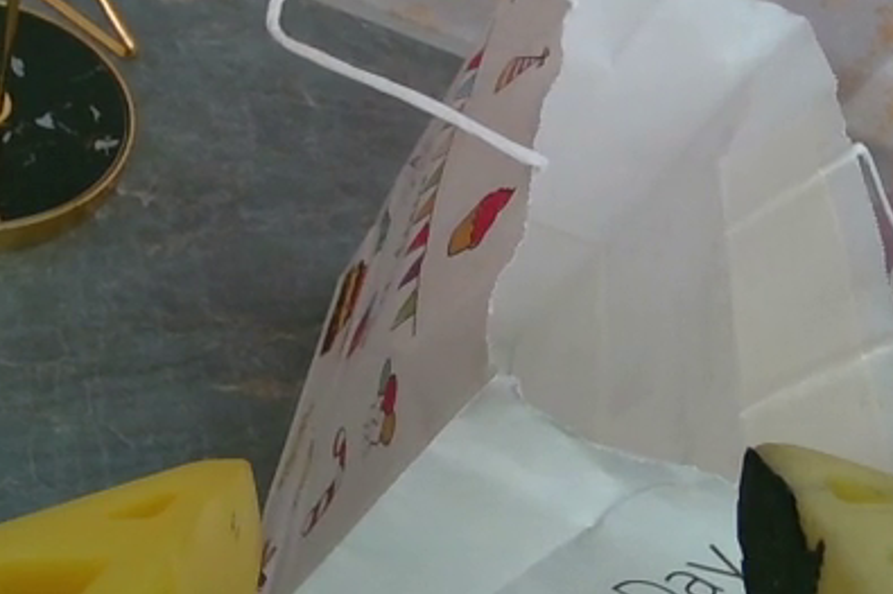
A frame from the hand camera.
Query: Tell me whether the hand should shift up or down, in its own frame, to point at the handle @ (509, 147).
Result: down
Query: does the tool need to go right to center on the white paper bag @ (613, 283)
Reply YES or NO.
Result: YES
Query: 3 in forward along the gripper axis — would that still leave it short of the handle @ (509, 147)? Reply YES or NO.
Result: YES
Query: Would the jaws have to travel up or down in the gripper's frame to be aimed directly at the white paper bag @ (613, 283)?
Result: down
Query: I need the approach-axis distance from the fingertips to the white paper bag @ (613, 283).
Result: 280 mm
